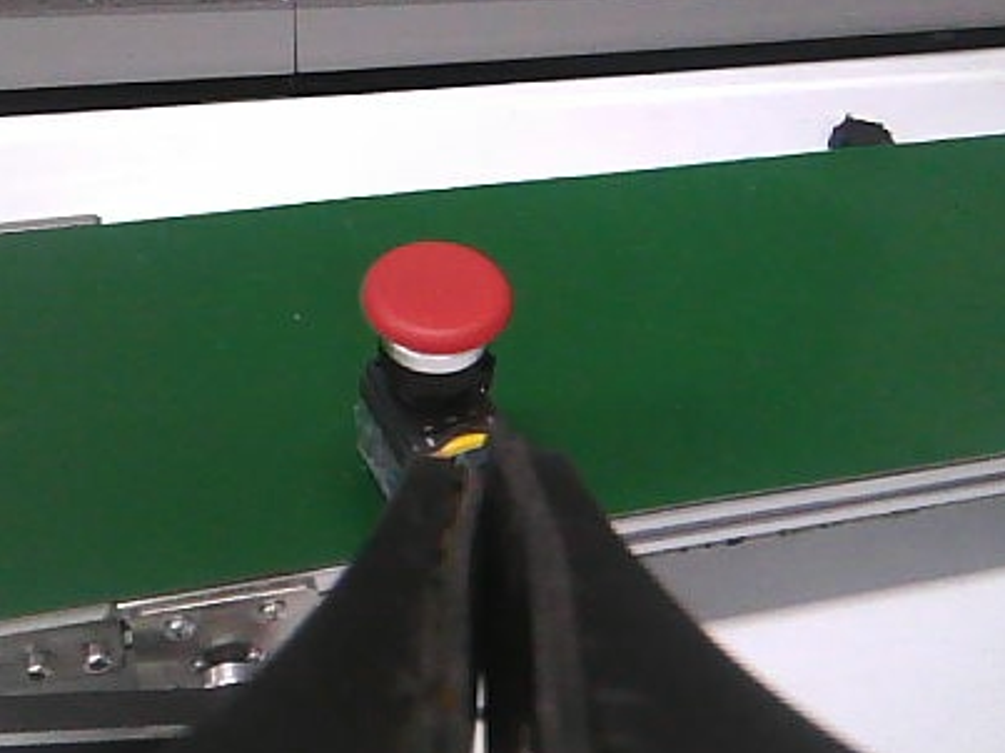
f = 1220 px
What's the actual width across the red button, in cm?
3.7cm.
